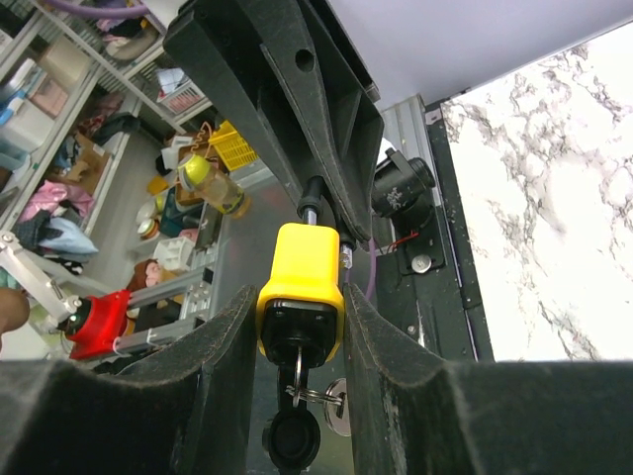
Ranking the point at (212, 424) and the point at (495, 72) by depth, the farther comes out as the point at (495, 72).
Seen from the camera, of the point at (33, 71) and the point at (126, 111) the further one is the point at (126, 111).
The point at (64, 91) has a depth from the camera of 2.06 m.
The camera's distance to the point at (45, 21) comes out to 2.06 m.
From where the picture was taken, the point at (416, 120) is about 0.75 m away.
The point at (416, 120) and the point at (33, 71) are 2.09 m apart.
